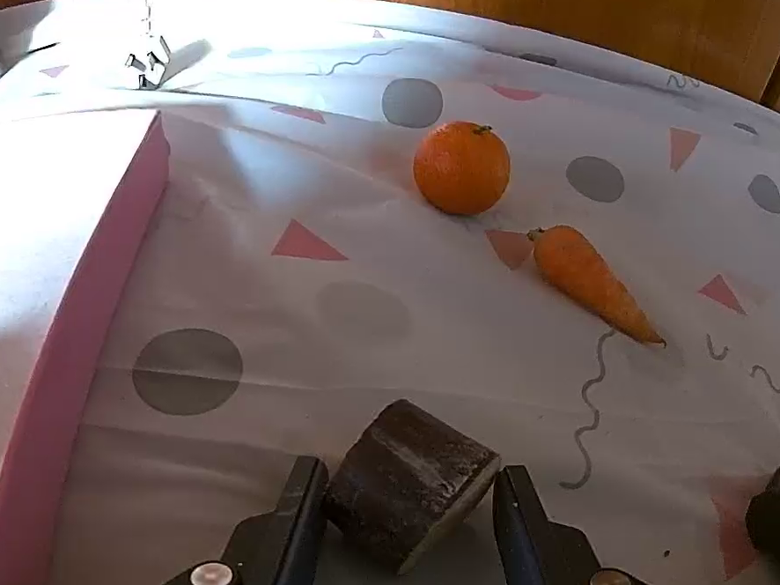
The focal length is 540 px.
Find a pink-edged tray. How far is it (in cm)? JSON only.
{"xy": [62, 354], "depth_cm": 10.3}
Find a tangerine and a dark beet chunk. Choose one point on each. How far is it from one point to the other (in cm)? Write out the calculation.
Tangerine: at (460, 165), depth ≈ 19.6 cm
Dark beet chunk: at (410, 509), depth ≈ 9.8 cm
Offset in the image plane ≈ 9.8 cm
Depth offset = 19.6 - 9.8 = 9.8 cm
Distance = √(offset in the image plane² + depth offset²) = √(9.8² + 9.8²) = 13.9 cm
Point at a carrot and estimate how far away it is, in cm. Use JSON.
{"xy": [595, 284], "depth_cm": 18.2}
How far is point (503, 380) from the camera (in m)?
0.153
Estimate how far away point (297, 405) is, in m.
0.133
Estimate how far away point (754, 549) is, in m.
0.125
